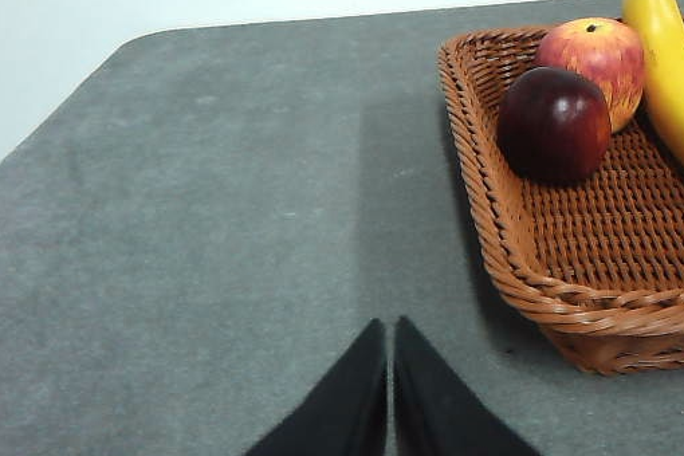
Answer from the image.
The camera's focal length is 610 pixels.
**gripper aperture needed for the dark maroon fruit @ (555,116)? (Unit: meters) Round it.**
About 0.06 meters.

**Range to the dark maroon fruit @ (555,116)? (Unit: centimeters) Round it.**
About 33 centimeters.

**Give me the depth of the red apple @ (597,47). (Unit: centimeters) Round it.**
About 37 centimeters.

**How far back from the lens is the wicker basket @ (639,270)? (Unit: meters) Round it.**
About 0.29 meters.

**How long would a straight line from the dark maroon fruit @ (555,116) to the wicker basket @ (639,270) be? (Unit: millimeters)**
About 91 millimeters.

